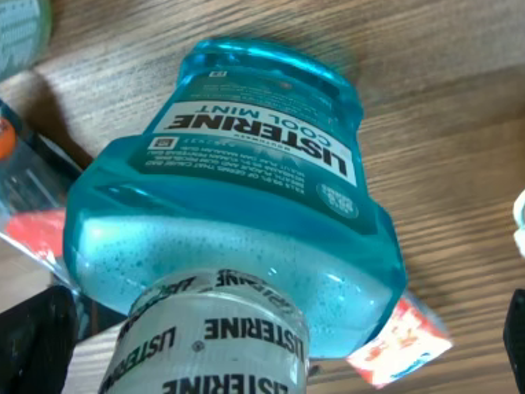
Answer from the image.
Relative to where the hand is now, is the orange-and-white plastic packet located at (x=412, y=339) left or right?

Right.

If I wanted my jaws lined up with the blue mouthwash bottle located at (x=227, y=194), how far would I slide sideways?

1.4cm left.

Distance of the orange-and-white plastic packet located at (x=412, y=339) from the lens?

Roughly 24.3cm.

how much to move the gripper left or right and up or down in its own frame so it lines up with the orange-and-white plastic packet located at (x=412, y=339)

6.6cm right / 12.6cm down.

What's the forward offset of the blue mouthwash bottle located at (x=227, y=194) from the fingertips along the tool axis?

Roughly 1.1cm.

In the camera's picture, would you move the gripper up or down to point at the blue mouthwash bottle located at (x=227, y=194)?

Up.

